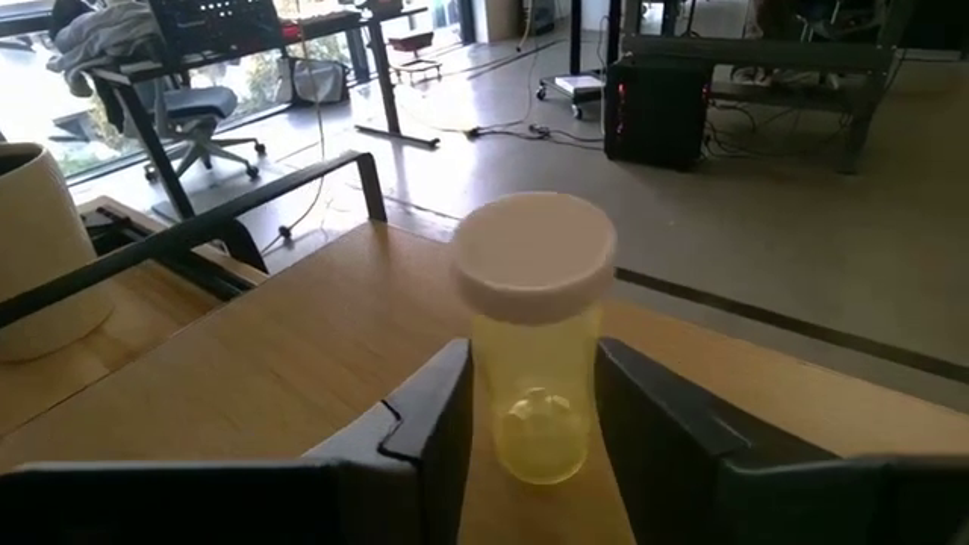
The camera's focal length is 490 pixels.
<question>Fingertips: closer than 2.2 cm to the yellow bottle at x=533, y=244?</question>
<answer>No</answer>
